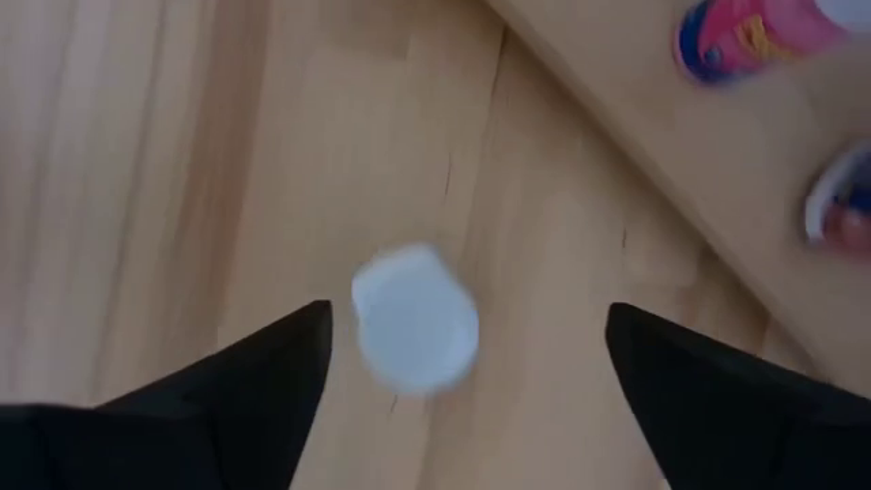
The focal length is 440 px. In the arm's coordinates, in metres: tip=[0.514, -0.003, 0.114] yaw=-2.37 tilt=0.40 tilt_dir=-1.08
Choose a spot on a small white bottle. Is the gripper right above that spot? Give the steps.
Small white bottle: pixel (414, 324)
Spot straight below the gripper: (457, 311)
Offset right in the image ~ -0.014 m
Offset up in the image ~ -0.004 m
Image right, in the arm's axes = (cos(yaw), sin(yaw)) = (cos(-2.37), sin(-2.37)) = (-0.717, -0.697)
Image up, in the arm's axes = (-sin(yaw), cos(yaw)) = (0.697, -0.717)
Move = offset right * image right + offset up * image up = -0.014 * (-0.717, -0.697) + (-0.004) * (0.697, -0.717) = (0.007, 0.013) m
Target = tip + move = (0.514, -0.003) + (0.007, 0.013) = (0.521, 0.010) m
Length of the move = sqrt(0.007**2 + 0.013**2) = 0.015 m
Lined up (within 0.02 m)? 0.015 < 0.02, so yes
